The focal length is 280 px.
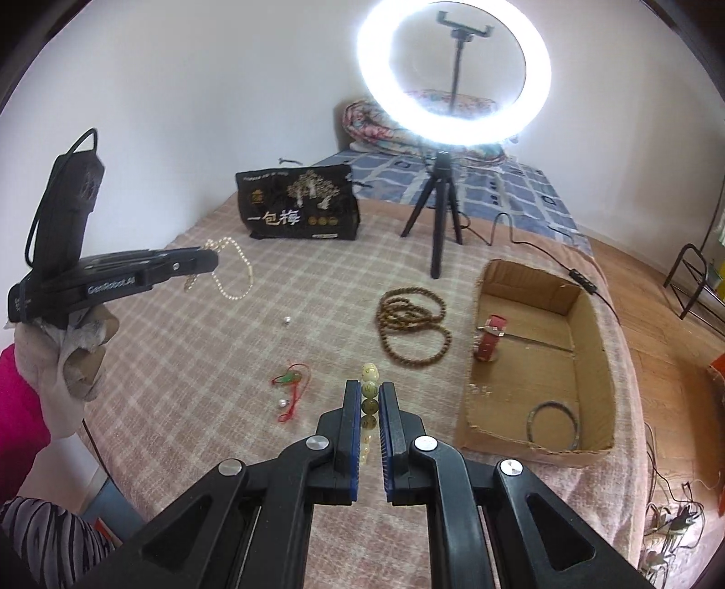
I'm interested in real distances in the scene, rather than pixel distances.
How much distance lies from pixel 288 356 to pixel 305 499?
0.918ft

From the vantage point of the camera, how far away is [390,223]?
575 mm

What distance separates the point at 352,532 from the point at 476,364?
0.228 m

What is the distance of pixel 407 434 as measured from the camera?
0.268 ft

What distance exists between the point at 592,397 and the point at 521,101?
1.264 feet

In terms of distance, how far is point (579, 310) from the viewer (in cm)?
31.7

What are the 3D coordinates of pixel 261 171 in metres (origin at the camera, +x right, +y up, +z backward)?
(-0.187, 0.230, -0.463)

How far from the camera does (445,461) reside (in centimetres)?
6.6

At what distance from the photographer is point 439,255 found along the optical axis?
442mm

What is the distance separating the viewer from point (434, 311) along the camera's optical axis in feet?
1.237

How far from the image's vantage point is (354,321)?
36.6 centimetres

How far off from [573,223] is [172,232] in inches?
45.44

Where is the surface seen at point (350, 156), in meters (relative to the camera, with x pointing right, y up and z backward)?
(-0.052, 0.608, -1.123)

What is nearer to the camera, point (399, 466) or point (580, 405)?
point (399, 466)

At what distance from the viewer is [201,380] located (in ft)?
0.968

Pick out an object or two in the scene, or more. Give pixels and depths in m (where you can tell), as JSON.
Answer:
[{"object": "dark bangle", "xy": [553, 424]}, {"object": "red-corded green pendant", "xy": [291, 379], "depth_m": 0.298}, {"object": "pale bead bracelet", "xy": [369, 386]}, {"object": "black snack bag", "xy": [300, 208], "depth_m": 0.501}, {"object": "brown bead string", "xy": [410, 317]}, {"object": "open cardboard box", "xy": [585, 449]}]

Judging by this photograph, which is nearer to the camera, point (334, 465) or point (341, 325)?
point (334, 465)
